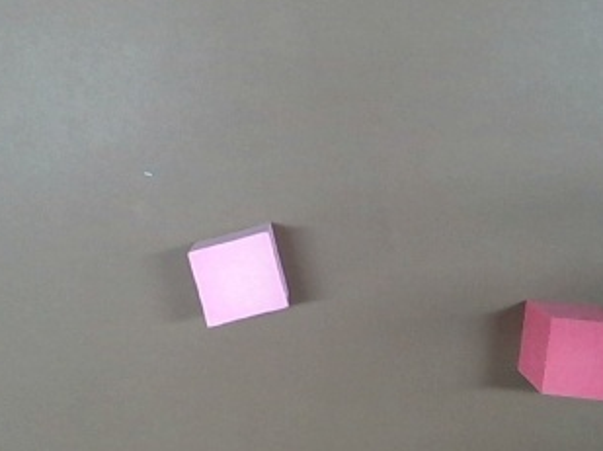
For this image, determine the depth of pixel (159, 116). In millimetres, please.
607 mm

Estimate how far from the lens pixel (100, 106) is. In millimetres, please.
605 mm

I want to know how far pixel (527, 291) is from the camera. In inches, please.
24.8 in

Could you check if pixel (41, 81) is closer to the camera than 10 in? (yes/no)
no

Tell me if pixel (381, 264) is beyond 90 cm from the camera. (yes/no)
no

